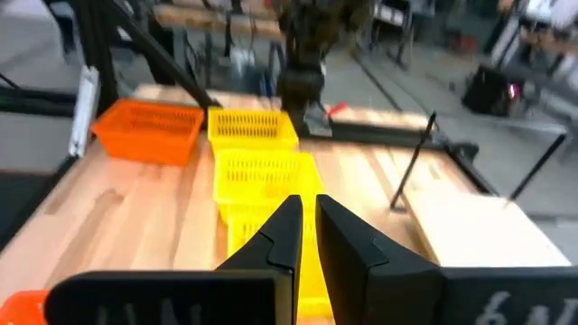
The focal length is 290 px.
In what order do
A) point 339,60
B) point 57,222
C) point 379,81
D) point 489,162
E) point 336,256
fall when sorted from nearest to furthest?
point 336,256
point 57,222
point 489,162
point 379,81
point 339,60

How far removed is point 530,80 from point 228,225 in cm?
355.9

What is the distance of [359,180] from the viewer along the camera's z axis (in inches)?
21.18

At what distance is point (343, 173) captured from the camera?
54.6 cm

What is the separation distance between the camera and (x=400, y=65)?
4010 millimetres

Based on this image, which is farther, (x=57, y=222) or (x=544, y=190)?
(x=544, y=190)

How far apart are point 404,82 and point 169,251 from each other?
11.766 ft

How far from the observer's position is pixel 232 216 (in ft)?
1.226

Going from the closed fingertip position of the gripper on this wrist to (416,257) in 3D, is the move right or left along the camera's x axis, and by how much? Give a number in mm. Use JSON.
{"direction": "right", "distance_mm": 17}

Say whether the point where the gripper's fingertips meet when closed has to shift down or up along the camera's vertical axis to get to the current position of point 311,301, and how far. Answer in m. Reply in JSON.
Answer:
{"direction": "down", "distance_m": 0.132}

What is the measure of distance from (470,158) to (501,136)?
105.17 inches

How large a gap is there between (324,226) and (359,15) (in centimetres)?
31.3

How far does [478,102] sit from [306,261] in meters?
3.399

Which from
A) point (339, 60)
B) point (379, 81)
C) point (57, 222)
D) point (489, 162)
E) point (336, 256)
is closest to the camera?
point (336, 256)

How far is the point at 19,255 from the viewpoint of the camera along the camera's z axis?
1.061ft

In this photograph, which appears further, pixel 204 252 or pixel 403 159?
pixel 403 159

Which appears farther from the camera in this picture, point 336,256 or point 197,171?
point 197,171

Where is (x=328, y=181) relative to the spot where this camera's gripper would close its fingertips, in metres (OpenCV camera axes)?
(0.061, 0.016, 0.410)

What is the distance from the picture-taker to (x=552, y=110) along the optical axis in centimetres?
287.4

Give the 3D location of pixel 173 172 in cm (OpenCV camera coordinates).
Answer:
(-18.2, 1.7, 47.4)

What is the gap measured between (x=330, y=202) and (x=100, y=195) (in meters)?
0.421

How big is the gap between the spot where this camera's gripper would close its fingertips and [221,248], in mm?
295

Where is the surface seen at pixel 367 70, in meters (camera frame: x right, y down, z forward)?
(0.976, -1.119, 3.615)

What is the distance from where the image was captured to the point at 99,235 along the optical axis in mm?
360

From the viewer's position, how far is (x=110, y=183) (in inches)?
17.04

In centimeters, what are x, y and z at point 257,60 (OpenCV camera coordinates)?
(-24.1, -83.2, 240.7)

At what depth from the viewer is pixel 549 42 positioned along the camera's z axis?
9.275 feet
